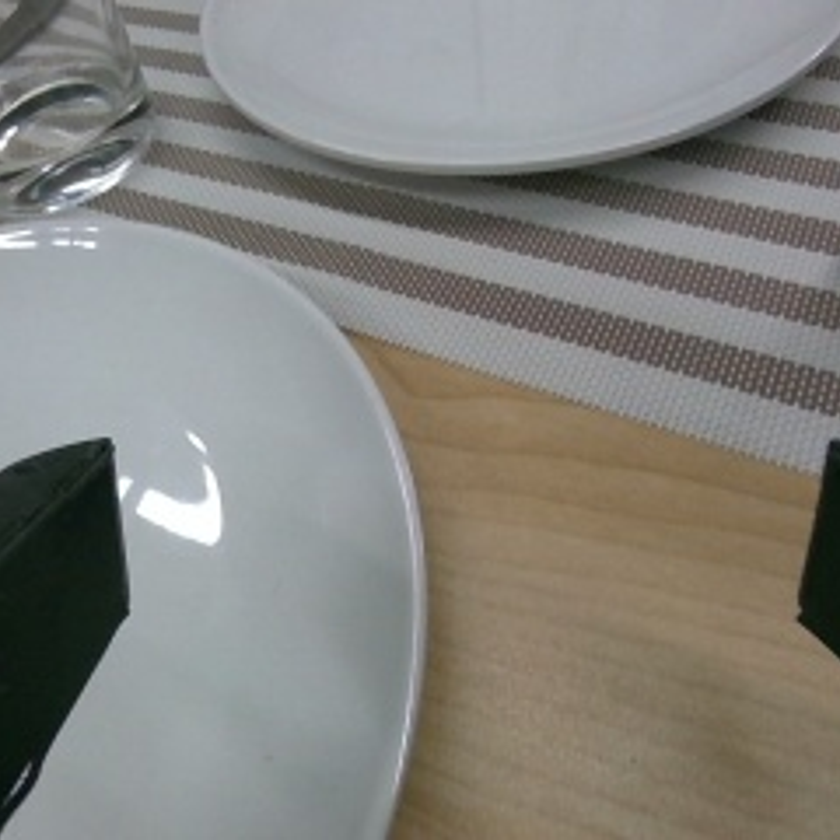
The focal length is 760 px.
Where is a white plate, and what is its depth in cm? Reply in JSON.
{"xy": [418, 85], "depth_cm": 23.1}
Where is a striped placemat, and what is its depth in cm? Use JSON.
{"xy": [642, 285], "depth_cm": 17.9}
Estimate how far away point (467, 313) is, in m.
0.183
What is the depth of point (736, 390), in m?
0.159
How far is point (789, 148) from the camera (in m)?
0.197
